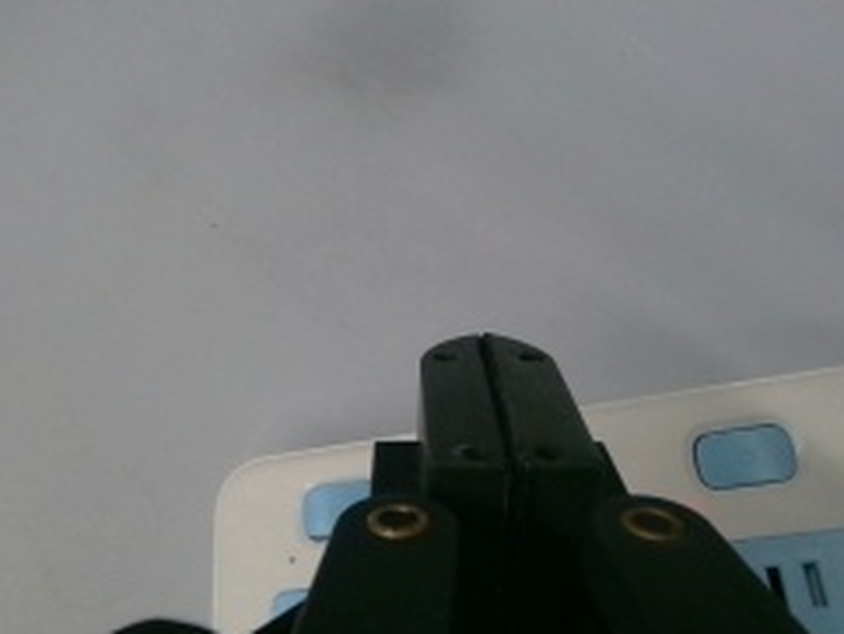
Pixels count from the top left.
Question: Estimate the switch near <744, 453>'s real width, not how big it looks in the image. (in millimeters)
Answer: Maybe 11 mm.

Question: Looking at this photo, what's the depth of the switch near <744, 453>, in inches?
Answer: Roughly 5.9 in from the viewpoint.

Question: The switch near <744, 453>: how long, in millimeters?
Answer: My estimate is 19 mm.

